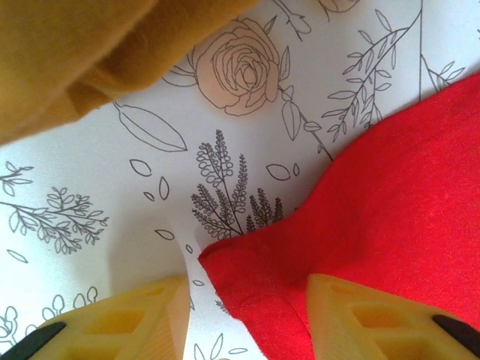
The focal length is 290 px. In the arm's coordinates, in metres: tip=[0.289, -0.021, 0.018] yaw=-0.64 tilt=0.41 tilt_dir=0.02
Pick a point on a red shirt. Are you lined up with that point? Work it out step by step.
Red shirt: at (390, 226)
Going straight down, the gripper lands at: (244, 280)
Gap right in the picture ≈ 0.060 m
Gap up in the picture ≈ 0.012 m
Picture right, in the arm's axes = (cos(yaw), sin(yaw)) = (cos(-0.64), sin(-0.64)) = (0.802, -0.597)
Picture up, in the arm's axes = (-sin(yaw), cos(yaw)) = (0.597, 0.802)
Move = gap right × picture right + gap up × picture up = 0.060 × (0.802, -0.597) + 0.012 × (0.597, 0.802) = (0.055, -0.026) m
Target = tip + move = (0.289, -0.021) + (0.055, -0.026) = (0.344, -0.047) m
Distance to move = √(0.055² + (-0.026)²) = 0.061 m
Lined up (within 0.02 m)? 0.061 ≥ 0.02, so no
